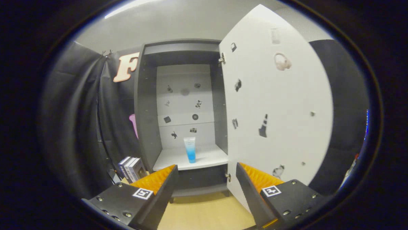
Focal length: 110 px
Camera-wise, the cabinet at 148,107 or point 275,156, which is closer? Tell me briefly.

Point 275,156 is closest.

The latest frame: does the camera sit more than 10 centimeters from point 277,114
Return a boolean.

true

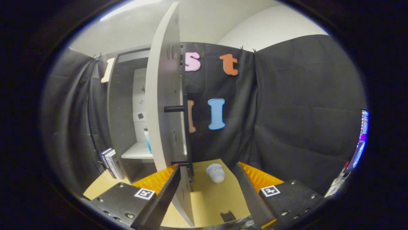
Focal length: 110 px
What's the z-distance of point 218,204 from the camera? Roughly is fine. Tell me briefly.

Depth: 44 centimeters.

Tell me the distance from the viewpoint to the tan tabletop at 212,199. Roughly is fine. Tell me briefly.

Roughly 49 centimeters.

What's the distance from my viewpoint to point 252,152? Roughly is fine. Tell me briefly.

The depth is 118 centimeters.

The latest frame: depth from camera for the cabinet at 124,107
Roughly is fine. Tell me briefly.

About 57 centimeters from the camera.

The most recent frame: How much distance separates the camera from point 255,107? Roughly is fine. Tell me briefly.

Approximately 112 centimeters.

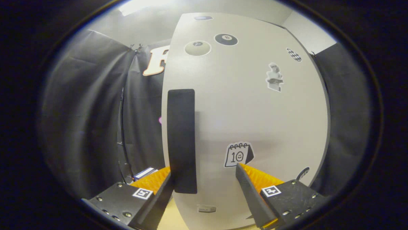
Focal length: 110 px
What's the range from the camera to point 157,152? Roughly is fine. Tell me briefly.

Its depth is about 63 centimeters.

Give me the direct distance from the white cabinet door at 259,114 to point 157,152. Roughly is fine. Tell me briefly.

Just about 67 centimeters.

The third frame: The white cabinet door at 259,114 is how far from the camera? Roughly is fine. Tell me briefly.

Approximately 15 centimeters.

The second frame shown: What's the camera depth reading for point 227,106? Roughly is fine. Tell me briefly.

109 centimeters, roughly.

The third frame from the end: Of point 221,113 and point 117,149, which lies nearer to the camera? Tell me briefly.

Point 221,113 is closer.

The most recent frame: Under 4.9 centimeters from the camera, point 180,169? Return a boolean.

false

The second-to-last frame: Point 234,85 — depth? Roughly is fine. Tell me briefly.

The camera is 109 centimeters from point 234,85.

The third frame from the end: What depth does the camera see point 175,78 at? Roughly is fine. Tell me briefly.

Roughly 71 centimeters.

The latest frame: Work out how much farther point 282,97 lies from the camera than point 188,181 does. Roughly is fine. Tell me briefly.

Estimated 4 centimeters.

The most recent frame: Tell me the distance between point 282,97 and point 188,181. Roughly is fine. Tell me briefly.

roughly 20 centimeters

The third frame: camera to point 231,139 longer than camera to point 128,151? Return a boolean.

false

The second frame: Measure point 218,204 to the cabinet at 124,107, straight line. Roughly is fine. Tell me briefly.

About 88 centimeters, straight-line.

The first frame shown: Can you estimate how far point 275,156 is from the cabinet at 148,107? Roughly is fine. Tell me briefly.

Just about 55 centimeters.

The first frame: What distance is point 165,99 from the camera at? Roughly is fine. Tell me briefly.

Close to 69 centimeters.

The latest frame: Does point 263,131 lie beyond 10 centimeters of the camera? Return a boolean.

true

